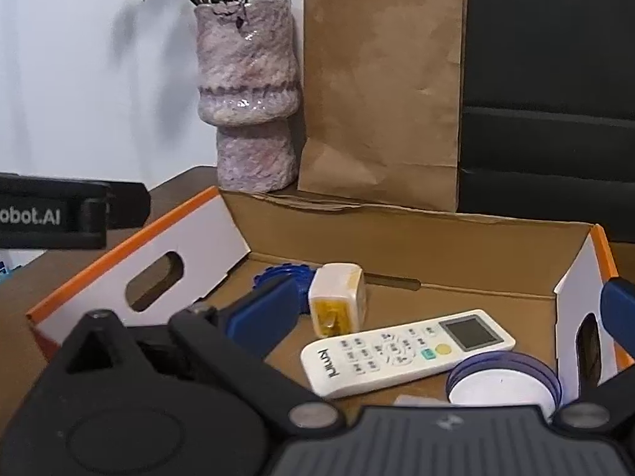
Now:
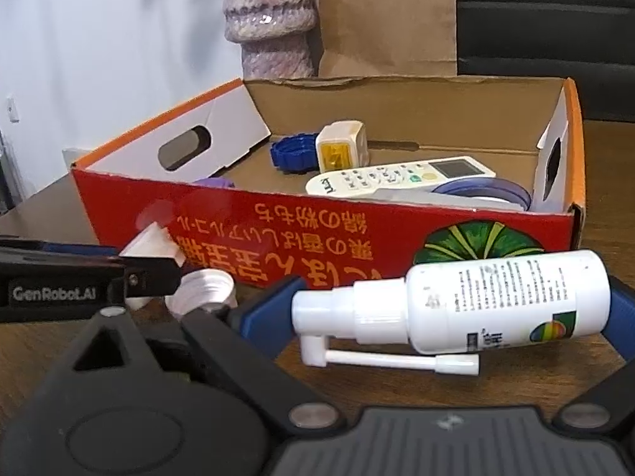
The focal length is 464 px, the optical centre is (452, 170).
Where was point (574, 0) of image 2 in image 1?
[595, 113]
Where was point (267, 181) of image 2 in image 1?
hidden
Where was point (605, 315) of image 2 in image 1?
out of view
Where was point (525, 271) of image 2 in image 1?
out of view
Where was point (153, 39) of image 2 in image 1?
[122, 96]
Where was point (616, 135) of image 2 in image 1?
[631, 265]
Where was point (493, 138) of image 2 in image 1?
[505, 281]
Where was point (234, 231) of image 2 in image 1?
hidden
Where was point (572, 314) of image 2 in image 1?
out of view
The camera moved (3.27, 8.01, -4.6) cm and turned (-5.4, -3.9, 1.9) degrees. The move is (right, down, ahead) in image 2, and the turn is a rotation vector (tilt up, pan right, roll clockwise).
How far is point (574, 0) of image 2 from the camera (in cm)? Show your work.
Same point in image 1: (595, 113)
Lens distortion: too large to triangulate
Estimated depth ≈ 45.2 cm
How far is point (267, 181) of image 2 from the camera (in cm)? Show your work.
Same point in image 1: hidden, so can't triangulate
Estimated depth ≈ 37.2 cm
